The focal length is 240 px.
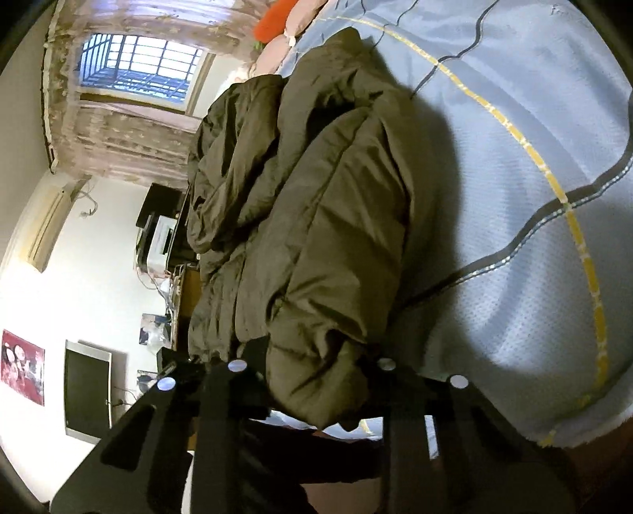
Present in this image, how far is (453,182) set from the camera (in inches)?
4.95

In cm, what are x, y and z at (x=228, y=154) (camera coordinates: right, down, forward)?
(-11.7, -14.2, 30.3)

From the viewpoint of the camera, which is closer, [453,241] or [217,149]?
[453,241]

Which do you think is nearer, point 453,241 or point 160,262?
point 453,241

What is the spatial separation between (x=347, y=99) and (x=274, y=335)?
20.5cm

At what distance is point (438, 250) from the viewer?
12.9 cm

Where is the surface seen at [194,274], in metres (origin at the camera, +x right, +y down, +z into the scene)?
(-0.797, 0.120, 1.502)

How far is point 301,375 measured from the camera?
7.6 centimetres

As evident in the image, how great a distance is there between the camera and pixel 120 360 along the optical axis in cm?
132.1

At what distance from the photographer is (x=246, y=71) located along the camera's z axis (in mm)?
1009

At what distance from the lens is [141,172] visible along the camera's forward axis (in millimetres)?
1790

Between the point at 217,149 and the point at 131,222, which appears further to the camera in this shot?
the point at 131,222

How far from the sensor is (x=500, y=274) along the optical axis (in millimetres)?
91

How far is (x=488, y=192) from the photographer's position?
10.3 cm

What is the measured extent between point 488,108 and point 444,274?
115 millimetres

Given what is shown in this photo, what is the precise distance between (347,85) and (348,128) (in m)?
0.086

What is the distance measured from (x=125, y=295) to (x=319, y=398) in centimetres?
214.6

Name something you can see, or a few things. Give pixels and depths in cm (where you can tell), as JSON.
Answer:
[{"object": "bedspread", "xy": [534, 237]}, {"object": "wall monitor", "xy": [87, 395]}, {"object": "curtained window", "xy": [137, 67]}, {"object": "printer", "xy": [162, 241], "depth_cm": 156.2}]
